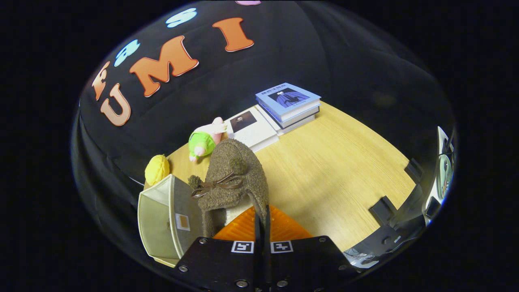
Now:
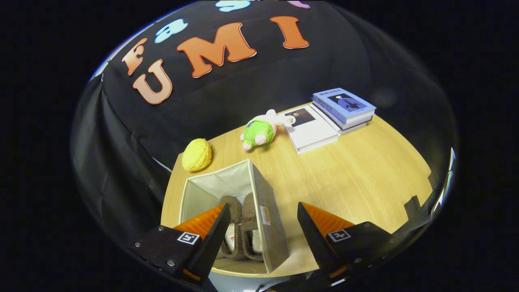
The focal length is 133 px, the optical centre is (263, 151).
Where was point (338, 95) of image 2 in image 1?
[280, 91]
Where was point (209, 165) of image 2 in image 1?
hidden
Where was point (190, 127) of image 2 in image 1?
[152, 144]
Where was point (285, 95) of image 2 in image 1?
[235, 99]
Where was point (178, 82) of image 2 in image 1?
[134, 103]
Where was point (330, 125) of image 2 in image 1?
[270, 124]
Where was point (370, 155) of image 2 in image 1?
[317, 152]
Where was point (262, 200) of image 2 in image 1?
[181, 209]
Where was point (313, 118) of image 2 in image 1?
[255, 120]
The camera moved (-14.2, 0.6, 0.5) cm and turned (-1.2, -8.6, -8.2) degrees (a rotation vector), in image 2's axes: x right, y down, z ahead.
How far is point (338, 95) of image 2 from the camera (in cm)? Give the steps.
Match in image 1: (280, 91)
Lens distortion: too large to triangulate
Depth by eye ≈ 45.9 cm
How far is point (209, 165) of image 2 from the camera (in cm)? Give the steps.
Match in image 1: hidden, so can't triangulate
Depth by eye ≈ 57.4 cm
